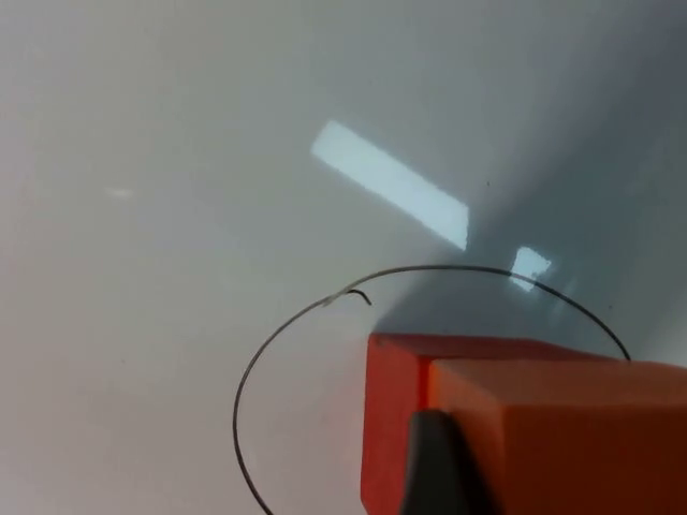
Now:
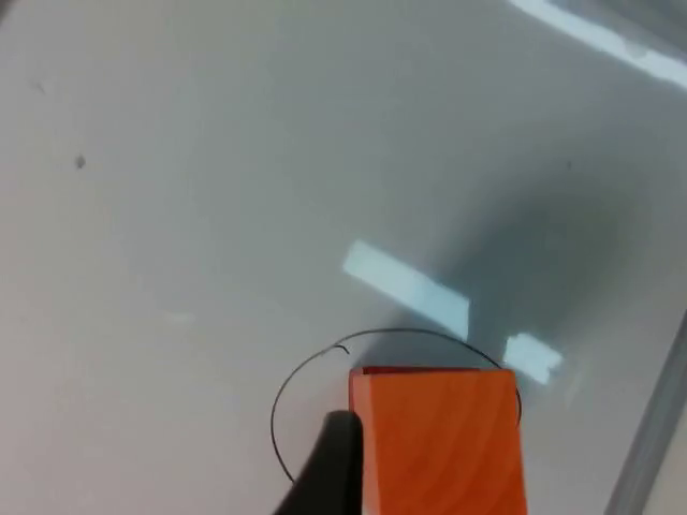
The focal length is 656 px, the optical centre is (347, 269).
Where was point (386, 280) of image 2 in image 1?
[438, 185]
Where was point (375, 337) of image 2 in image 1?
[409, 278]
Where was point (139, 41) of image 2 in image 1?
out of view
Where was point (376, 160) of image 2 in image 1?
out of view
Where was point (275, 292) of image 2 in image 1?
[250, 195]
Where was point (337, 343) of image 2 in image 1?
[351, 287]
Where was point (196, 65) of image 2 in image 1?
out of view
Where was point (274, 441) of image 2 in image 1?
[242, 441]
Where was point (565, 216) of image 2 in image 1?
out of view
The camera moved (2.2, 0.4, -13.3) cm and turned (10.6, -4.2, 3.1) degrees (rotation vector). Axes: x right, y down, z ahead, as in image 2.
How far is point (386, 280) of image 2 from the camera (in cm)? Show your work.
In image 1: (438, 185)
Lens distortion: small
Corrected for the turn = (438, 185) rotated by (-10.6, 4.2, -3.1) degrees = (485, 300)
Shift in x = 485 - 386 = 99 px
Pixels from centre = 485 - 347 = 138 px
Depth = (focal length * move right - pixels from centre * move ahead) / shift = (656 * 2.2 - 138 * (-13.3)) / 99 = (1443.2 - (-1835.4)) / 99 = 3278.6 / 99 = 33.1 cm
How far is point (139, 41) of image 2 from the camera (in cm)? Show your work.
In image 1: out of view, so can't triangulate
Estimated depth ~ 33.7 cm
